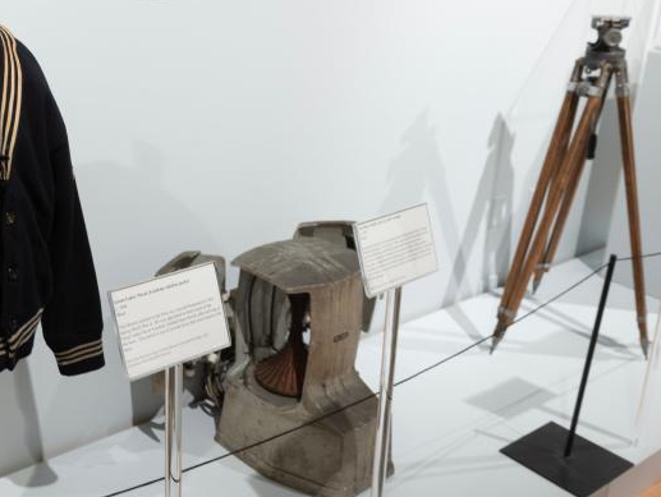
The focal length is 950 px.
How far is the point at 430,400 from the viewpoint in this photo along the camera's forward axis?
118 inches

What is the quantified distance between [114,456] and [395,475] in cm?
76

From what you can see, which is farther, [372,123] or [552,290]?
[552,290]

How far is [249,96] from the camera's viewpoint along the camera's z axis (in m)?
2.57

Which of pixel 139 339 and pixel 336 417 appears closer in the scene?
pixel 139 339

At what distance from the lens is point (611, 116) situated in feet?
12.9

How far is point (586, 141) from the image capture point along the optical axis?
3092 millimetres

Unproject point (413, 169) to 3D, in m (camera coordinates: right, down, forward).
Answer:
(0.28, -0.27, 3.21)

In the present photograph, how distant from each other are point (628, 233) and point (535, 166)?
521mm

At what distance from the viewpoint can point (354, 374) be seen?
2.47m

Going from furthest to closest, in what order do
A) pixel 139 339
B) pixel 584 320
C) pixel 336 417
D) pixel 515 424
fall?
1. pixel 584 320
2. pixel 515 424
3. pixel 336 417
4. pixel 139 339

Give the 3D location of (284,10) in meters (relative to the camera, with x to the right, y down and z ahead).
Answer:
(-0.13, -0.64, 2.56)

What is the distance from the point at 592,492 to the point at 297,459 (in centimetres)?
81

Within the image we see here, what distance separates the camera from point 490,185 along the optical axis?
3.56m

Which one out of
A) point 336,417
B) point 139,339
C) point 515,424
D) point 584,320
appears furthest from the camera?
point 584,320

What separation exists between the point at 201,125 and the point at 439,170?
1.09 m

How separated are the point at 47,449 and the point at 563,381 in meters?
1.65

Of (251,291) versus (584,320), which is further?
(584,320)

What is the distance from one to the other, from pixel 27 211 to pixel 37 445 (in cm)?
105

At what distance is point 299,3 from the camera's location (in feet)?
8.49

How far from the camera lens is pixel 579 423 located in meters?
2.95

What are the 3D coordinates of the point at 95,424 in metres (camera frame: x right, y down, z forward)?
(-0.65, 0.48, 2.58)

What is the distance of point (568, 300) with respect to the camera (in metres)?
3.77
